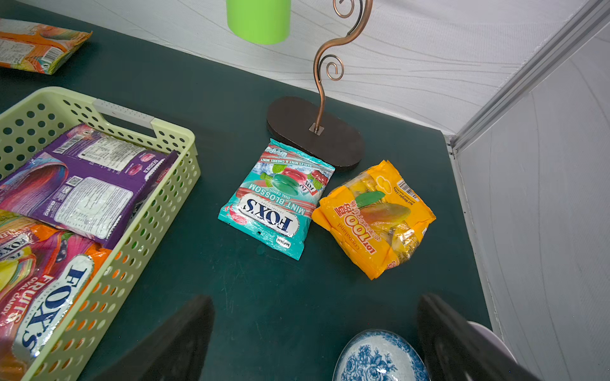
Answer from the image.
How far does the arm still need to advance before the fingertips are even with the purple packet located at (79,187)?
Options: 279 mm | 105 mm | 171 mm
171 mm
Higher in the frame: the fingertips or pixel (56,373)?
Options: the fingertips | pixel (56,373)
the fingertips
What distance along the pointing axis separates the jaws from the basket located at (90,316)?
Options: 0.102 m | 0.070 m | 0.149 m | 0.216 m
0.070 m
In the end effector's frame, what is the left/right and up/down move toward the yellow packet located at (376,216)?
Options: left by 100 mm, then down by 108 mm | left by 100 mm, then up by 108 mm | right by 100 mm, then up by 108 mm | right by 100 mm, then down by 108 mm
right by 100 mm, then down by 108 mm
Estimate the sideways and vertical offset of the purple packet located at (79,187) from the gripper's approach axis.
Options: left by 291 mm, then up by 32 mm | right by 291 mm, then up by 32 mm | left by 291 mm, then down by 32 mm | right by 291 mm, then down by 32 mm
left by 291 mm, then down by 32 mm
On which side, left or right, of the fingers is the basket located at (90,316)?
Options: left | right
left
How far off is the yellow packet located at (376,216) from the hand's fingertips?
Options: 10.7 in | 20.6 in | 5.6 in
10.7 in
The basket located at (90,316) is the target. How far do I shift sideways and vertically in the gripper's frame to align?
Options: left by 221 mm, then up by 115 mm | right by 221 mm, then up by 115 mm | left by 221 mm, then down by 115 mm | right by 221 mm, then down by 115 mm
left by 221 mm, then down by 115 mm
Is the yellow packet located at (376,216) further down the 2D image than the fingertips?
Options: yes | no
no
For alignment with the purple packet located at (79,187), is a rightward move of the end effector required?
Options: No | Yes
No
